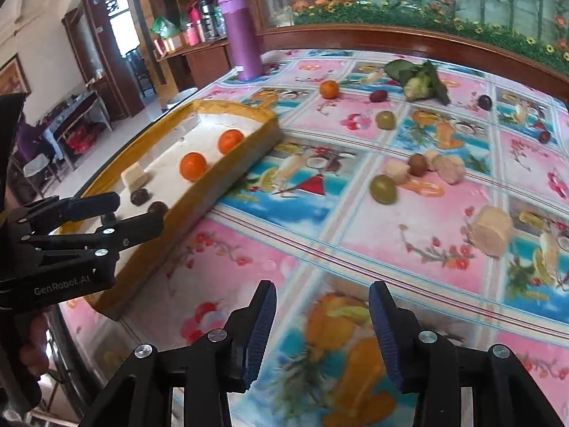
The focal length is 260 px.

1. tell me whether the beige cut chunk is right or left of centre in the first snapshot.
right
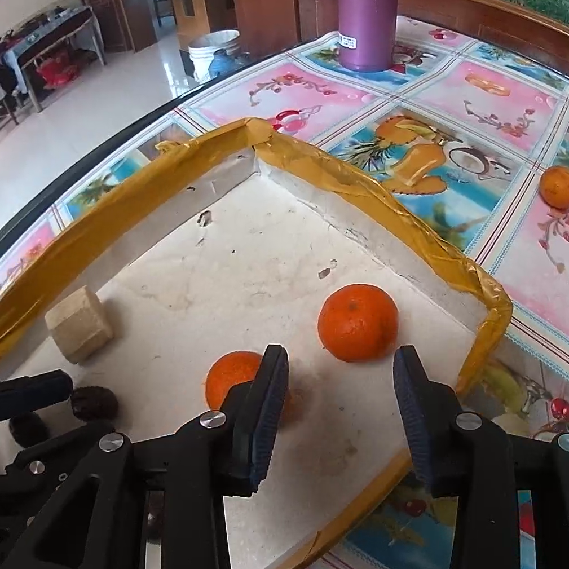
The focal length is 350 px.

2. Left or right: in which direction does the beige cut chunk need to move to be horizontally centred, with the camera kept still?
right
